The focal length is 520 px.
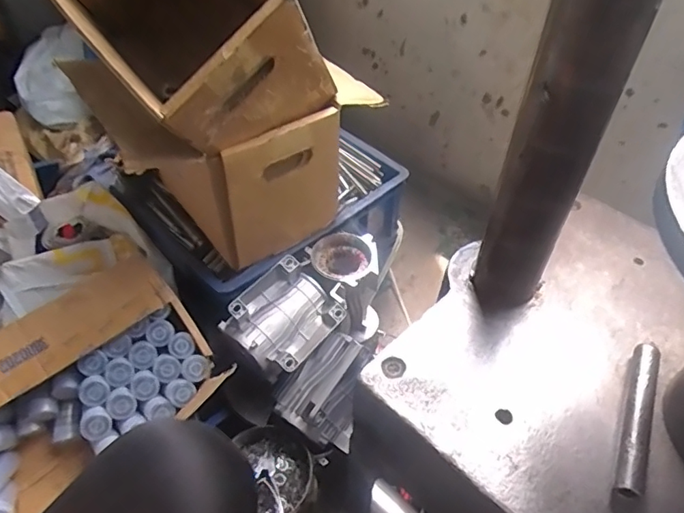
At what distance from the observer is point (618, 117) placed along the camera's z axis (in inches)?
35.99

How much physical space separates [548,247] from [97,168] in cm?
77.9

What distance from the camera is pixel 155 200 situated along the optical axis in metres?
0.833

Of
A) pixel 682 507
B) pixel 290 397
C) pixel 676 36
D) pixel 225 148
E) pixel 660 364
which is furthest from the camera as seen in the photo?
pixel 676 36

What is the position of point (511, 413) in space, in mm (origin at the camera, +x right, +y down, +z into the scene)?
(145, 134, 442)

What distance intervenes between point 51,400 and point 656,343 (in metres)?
0.727

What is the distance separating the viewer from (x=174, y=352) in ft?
2.324

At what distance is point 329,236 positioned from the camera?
0.815 metres

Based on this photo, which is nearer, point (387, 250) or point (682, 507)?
point (682, 507)

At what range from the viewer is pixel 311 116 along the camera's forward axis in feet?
2.227

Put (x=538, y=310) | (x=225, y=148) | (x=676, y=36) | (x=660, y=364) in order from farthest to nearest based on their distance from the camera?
(x=676, y=36)
(x=225, y=148)
(x=538, y=310)
(x=660, y=364)

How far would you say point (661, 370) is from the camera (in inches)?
18.38

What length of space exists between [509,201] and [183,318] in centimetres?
46.8

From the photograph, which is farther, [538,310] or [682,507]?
[538,310]

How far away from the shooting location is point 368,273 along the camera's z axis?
2.533 ft

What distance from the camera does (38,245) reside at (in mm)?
846

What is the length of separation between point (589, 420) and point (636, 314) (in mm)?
139

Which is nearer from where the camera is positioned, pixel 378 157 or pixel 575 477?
pixel 575 477

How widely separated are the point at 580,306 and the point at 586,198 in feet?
0.573

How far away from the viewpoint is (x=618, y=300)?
526 mm

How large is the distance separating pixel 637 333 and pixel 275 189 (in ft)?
1.481

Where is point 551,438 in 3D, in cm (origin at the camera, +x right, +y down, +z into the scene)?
(17.3, 15.0, 42.8)

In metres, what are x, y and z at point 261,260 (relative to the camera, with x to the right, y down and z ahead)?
(-0.118, 0.006, 0.761)
